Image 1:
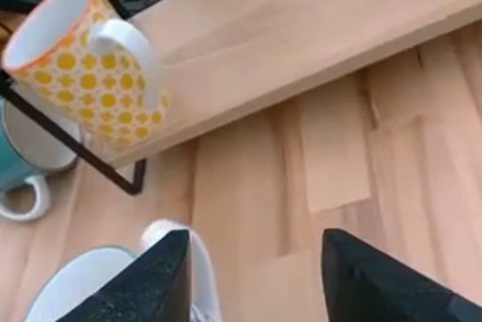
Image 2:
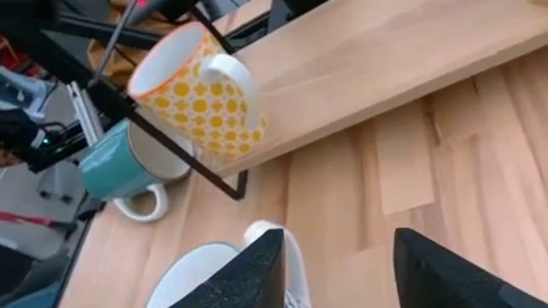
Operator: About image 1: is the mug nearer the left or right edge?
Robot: left
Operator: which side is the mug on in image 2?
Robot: left
